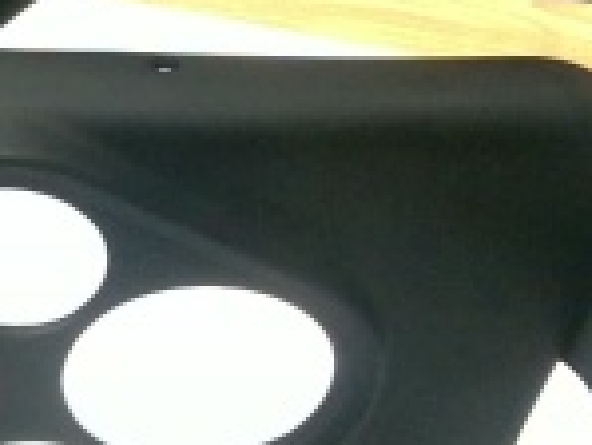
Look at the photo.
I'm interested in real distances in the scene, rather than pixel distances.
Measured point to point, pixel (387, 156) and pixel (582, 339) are 3 cm apart.
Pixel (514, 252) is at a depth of 9 cm.
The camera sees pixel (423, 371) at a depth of 9 cm.
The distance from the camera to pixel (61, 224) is 8 cm.
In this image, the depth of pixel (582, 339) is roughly 10 cm.
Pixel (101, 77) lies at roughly 8 cm from the camera.
